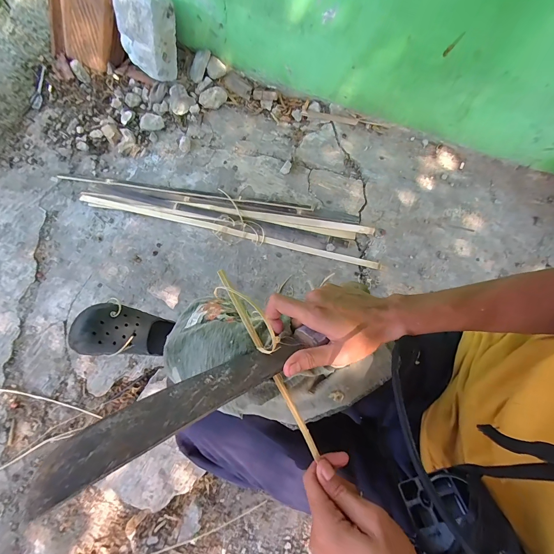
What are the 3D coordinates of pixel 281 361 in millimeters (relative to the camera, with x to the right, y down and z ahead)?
(5, 90, 314)

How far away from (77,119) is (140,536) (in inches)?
53.12

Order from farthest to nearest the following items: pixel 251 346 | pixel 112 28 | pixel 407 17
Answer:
pixel 112 28 → pixel 407 17 → pixel 251 346

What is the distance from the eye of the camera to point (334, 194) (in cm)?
100.6

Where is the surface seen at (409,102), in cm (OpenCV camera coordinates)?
(44.4, -58.3, 99.3)

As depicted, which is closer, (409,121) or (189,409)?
(189,409)

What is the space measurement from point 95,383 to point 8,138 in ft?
3.296

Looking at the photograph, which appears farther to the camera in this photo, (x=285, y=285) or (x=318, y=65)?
(x=318, y=65)

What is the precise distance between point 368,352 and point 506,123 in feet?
3.266

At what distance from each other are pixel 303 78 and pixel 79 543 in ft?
4.993

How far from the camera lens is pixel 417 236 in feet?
3.122

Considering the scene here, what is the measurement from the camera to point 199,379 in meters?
0.293

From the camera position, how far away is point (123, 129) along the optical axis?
109.5 centimetres

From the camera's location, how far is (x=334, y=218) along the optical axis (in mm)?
953

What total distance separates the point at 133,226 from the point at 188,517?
33.12 inches

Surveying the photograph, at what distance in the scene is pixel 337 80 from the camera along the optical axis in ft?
3.438

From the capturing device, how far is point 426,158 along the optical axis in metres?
1.034

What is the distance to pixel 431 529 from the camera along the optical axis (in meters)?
0.284

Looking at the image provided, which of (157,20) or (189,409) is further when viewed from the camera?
(157,20)

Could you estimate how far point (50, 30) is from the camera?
1160 mm

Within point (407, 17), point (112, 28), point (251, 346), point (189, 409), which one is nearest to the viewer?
point (189, 409)

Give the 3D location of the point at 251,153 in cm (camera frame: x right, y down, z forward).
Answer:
(-9.2, -44.8, 108.0)

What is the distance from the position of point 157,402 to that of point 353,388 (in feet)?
0.760
